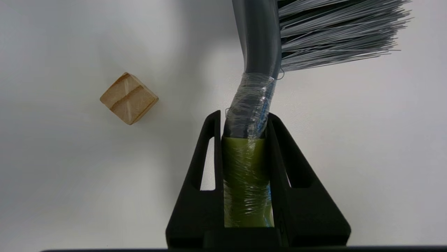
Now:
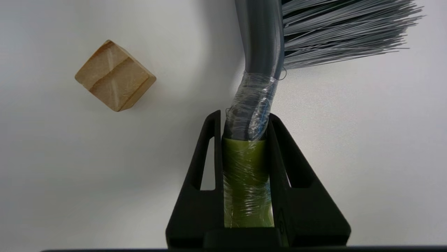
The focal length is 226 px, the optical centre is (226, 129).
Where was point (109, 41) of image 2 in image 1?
[126, 73]
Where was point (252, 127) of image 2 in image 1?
moved
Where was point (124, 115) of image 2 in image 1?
[132, 126]
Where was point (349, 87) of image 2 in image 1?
[311, 107]
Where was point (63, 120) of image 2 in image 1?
[84, 130]
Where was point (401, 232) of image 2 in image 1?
[356, 226]
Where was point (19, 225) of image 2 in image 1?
[44, 213]
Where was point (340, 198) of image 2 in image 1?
hidden
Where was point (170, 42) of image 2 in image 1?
[170, 71]
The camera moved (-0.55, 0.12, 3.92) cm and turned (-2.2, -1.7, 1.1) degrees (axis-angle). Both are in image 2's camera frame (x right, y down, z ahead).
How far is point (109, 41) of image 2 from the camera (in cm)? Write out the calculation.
Match in image 1: (126, 73)
Lens distortion: small
With the camera's turn undone = (126, 73) rotated by (2.2, 1.7, -1.1) degrees = (132, 66)
Disparity in y = 66 - 41 = 25 px
Pixels from centre = 66 - 129 = -63 px
Depth = (focal length * move down - pixels from centre * move ahead) / disparity = (226 * 0.12 - (-63) * 3.92) / 25 = (27.12 - (-246.96)) / 25 = 274.08 / 25 = 11.0 cm
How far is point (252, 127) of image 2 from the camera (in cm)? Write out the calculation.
Match in image 1: it moved, so can't triangulate
Estimated depth ~ 10.0 cm
